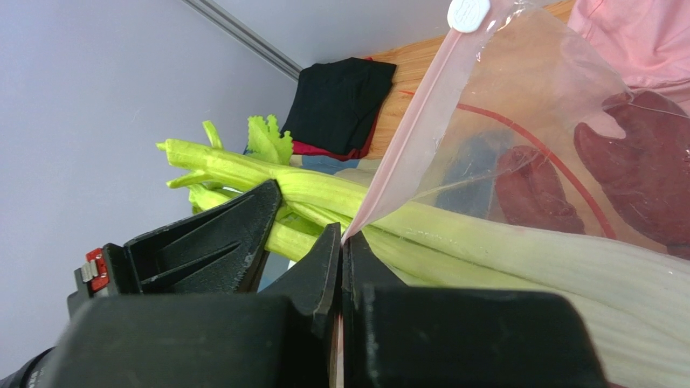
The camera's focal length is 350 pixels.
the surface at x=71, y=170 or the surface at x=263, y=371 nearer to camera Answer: The surface at x=263, y=371 is nearer.
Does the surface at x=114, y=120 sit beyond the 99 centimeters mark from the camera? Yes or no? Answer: no
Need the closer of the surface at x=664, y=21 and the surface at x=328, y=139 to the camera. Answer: That would be the surface at x=664, y=21.
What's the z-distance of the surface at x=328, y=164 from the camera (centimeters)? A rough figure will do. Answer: 65 centimeters from the camera.
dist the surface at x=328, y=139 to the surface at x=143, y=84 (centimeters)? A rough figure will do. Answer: That's roughly 41 centimeters.
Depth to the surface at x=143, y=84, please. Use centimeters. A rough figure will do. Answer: About 74 centimeters.
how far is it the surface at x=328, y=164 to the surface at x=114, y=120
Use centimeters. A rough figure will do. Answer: approx 45 centimeters
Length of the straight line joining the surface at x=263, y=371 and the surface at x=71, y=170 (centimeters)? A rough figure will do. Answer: ~82 centimeters
